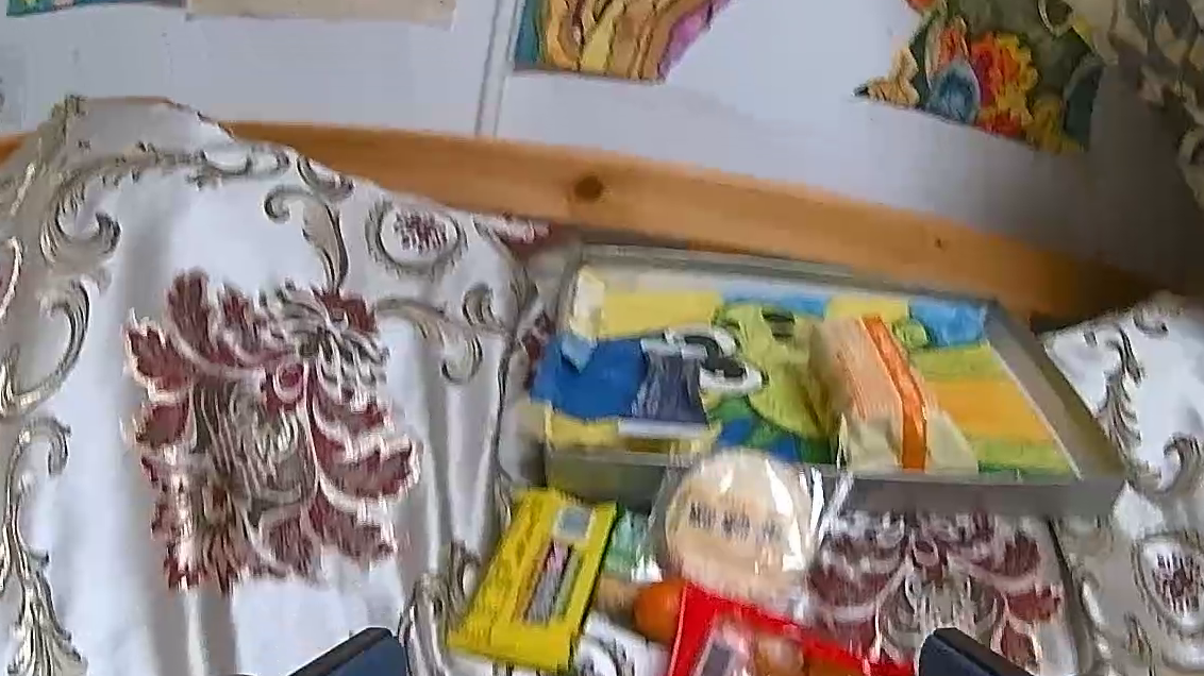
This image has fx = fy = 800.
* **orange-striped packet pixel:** (878,392)
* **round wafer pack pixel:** (739,513)
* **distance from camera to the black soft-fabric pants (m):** black soft-fabric pants not found
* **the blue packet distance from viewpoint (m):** 0.505
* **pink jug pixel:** can't see any pink jug
